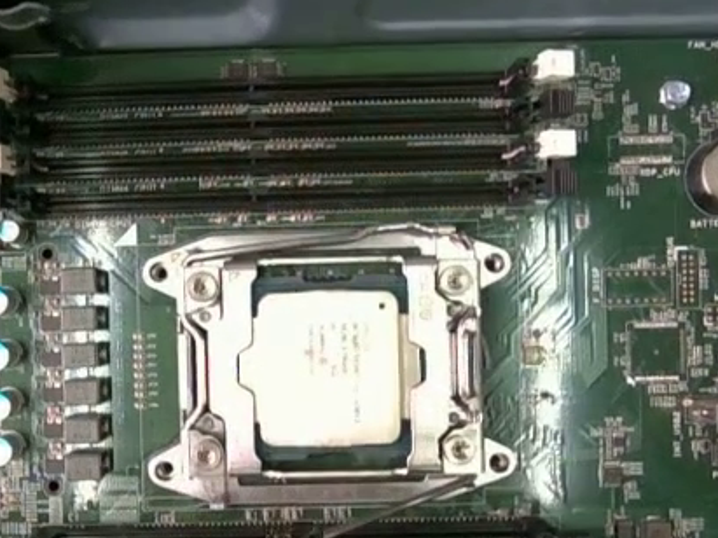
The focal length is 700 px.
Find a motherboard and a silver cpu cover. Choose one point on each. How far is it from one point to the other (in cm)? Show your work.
Motherboard: pixel (165, 308), depth ≈ 19.6 cm
Silver cpu cover: pixel (331, 343), depth ≈ 18.8 cm
Gap across the image ≈ 4.7 cm
Depth gap = 19.6 - 18.8 = 0.8 cm
Distance = √(gap across the image² + depth gap²) = √(4.7² + 0.8²) = 4.8 cm
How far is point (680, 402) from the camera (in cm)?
19.4
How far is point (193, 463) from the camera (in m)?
0.192
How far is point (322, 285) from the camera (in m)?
0.193
